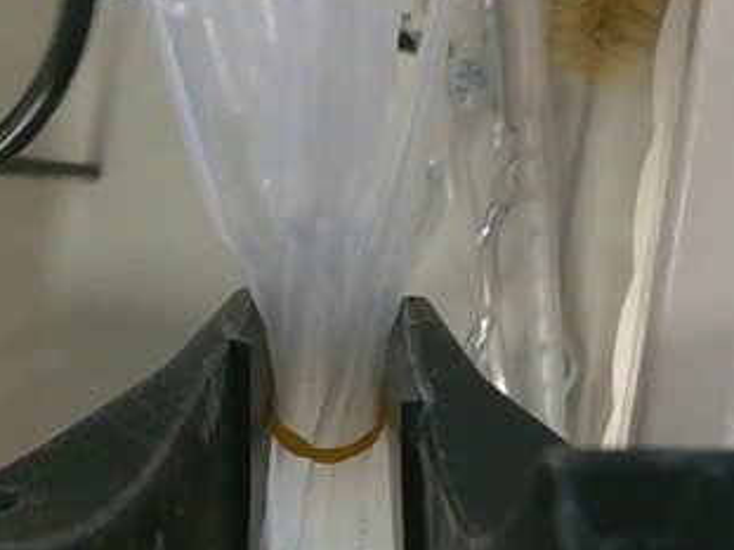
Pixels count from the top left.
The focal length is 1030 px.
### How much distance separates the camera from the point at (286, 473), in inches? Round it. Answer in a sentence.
Relative to the camera, the point at (286, 473) sits at a depth of 6 in.

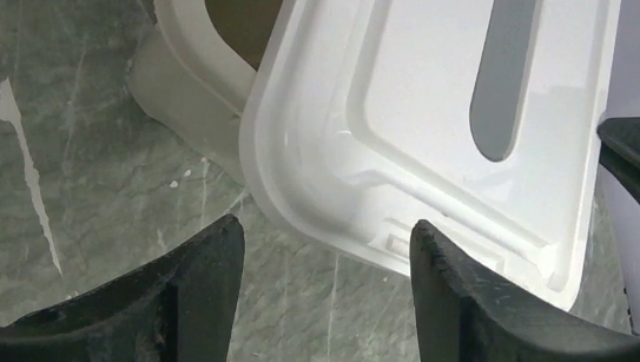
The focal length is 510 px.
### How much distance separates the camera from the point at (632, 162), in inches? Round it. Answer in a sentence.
Relative to the camera, the point at (632, 162) sits at a depth of 11 in.

